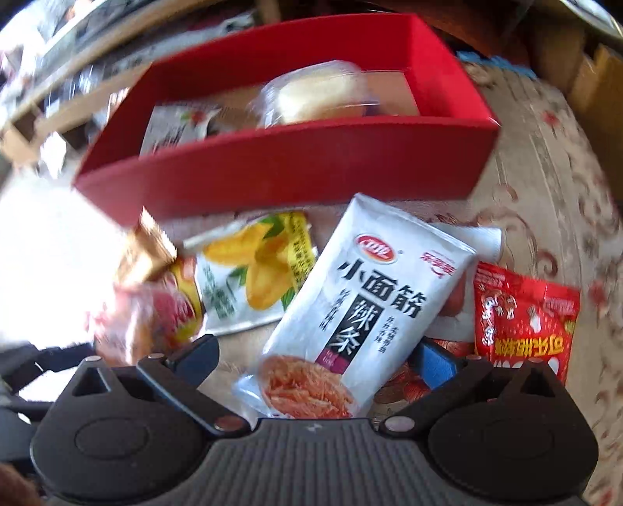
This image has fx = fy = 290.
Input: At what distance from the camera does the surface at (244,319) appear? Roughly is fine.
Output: 16 cm
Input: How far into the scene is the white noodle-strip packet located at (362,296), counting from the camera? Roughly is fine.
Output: 13 cm
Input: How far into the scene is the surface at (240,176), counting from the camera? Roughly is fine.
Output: 16 cm
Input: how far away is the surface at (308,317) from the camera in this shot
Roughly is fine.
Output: 14 cm
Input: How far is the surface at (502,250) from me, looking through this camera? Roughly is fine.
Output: 16 cm
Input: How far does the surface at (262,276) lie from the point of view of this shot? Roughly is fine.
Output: 17 cm
